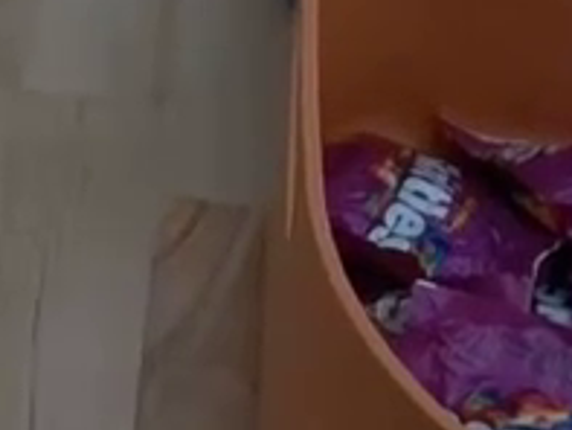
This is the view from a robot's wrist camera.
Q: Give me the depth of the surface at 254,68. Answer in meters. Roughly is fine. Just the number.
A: 0.32
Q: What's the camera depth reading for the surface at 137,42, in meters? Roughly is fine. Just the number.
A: 0.32
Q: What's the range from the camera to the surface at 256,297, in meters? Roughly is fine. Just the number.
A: 0.27
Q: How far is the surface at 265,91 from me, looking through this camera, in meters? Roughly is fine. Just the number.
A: 0.32
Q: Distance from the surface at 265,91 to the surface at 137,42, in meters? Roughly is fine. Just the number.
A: 0.05
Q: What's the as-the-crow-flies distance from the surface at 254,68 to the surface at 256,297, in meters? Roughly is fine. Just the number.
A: 0.09
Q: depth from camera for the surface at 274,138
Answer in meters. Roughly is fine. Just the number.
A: 0.31
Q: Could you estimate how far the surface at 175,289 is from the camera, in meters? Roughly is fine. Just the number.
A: 0.26
